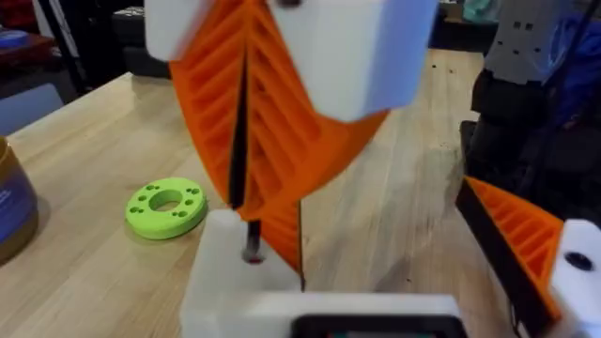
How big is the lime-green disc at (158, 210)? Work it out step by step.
Real span ≈ 8.6 cm
Edge pixels: (126, 218), (204, 199)
Span in the image = √((204 − 126)² + (218 − 199)²) = 80 px
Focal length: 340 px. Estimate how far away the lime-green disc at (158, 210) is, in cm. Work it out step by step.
Distance = focal length × real span ÷ span in the image = 340 × 8.6 ÷ 80 = 36.5 cm
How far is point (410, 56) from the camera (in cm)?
9.1
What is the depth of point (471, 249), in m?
0.362
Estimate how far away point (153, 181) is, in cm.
45.6
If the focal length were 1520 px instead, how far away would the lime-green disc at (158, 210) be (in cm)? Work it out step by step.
Distance = focal length × real span ÷ span in the image = 1520 × 8.6 ÷ 80 = 163.4 cm
